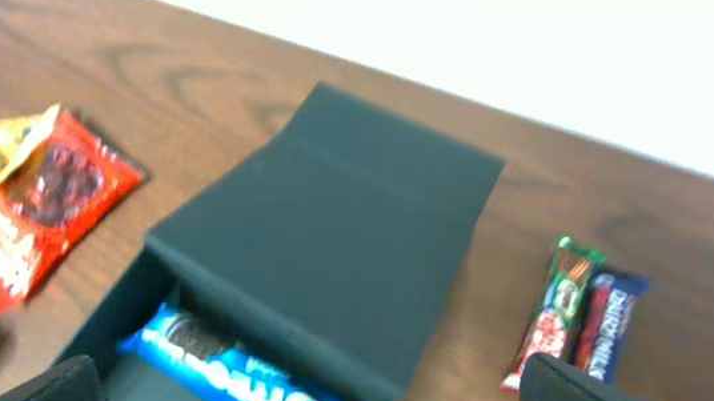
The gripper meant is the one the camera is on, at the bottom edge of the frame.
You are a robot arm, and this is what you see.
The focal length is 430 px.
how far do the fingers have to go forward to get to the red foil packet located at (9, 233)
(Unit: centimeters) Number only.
26.2
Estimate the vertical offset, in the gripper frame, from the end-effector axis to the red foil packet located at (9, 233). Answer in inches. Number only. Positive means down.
3.3
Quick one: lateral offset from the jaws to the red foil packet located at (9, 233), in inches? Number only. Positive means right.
-10.1
